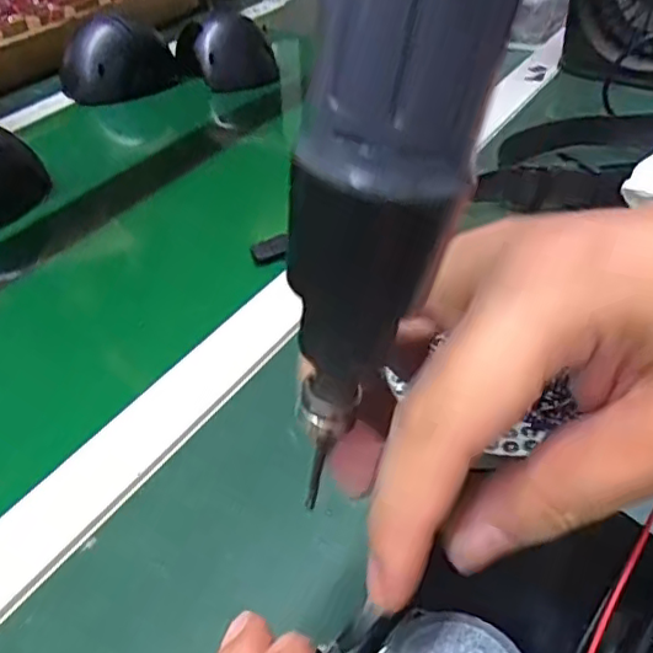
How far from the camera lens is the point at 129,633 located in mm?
260

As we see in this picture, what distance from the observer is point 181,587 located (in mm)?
272

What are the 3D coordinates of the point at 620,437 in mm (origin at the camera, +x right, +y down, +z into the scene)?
(68, 26, 160)

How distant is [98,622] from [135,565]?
26mm

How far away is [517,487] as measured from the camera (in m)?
0.167

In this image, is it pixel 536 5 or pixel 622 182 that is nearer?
pixel 622 182

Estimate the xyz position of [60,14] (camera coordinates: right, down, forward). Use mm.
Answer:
(-313, -367, 834)

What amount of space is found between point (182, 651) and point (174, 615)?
0.049ft

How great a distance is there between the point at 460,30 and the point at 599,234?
2.64 inches

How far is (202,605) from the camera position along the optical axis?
0.267 metres

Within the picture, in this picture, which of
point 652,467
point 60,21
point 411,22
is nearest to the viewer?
point 411,22

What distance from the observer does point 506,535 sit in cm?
17.2

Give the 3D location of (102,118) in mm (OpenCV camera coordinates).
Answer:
(-240, -221, 751)

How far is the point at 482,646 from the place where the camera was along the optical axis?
19.2 cm

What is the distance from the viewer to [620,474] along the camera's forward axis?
0.525 feet

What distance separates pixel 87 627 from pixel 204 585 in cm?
4.7

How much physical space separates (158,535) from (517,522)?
17.2 centimetres

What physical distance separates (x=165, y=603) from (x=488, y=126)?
609 millimetres

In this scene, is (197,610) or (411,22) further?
(197,610)

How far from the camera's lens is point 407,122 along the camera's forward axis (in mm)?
112

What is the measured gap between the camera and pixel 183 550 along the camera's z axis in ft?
0.925

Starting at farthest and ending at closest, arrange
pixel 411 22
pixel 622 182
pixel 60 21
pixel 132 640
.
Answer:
pixel 60 21
pixel 622 182
pixel 132 640
pixel 411 22

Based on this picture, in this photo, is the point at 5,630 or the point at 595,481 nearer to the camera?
the point at 595,481
